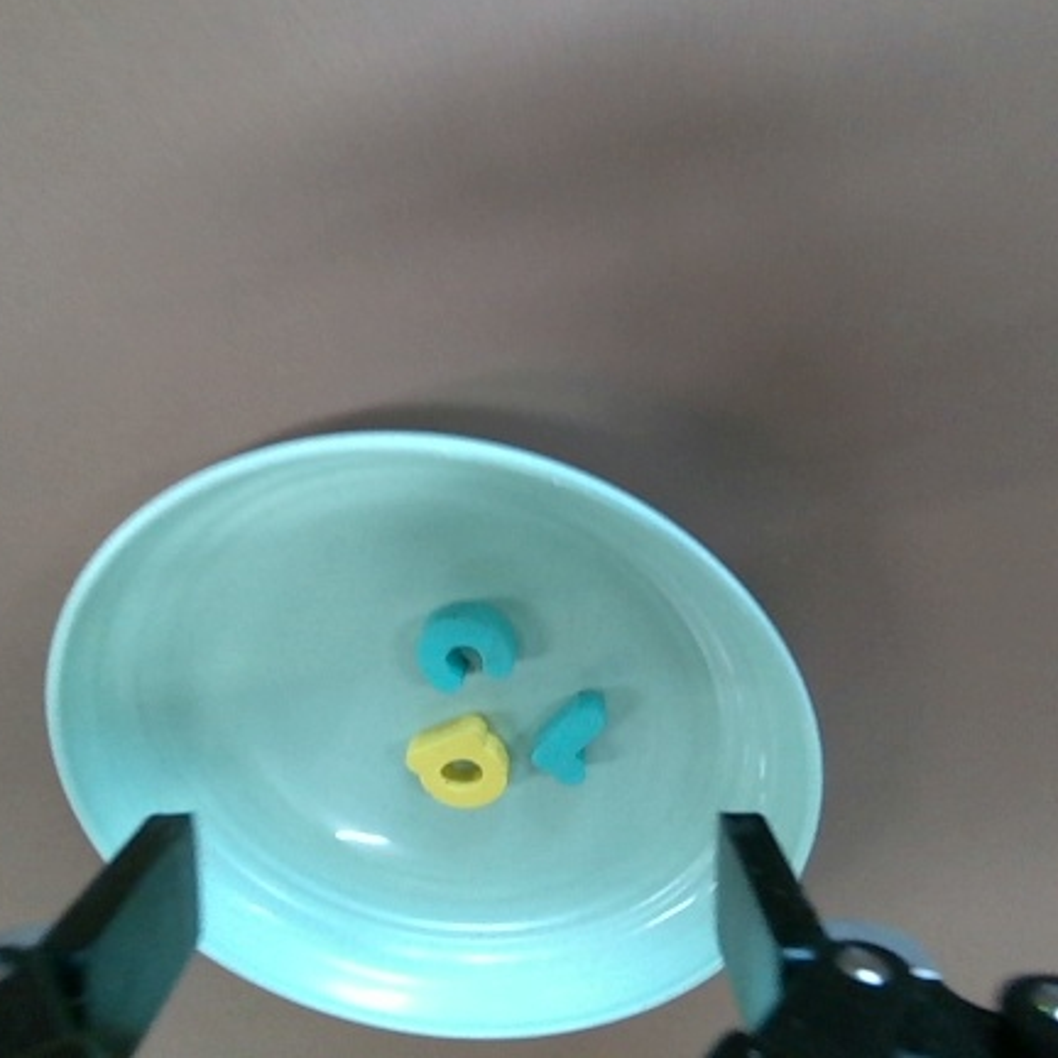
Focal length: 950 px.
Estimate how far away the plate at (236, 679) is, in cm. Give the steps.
Real size ~ 19.2 cm
Edge pixels: (52, 735), (816, 735)
Apparent size = 816 - 52 = 764 px
Depth = focal length * real size / apparent size = 950 * 19.2 / 764 = 23.9 cm
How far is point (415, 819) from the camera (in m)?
0.273
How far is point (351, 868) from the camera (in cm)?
28.3
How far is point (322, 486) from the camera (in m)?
0.223
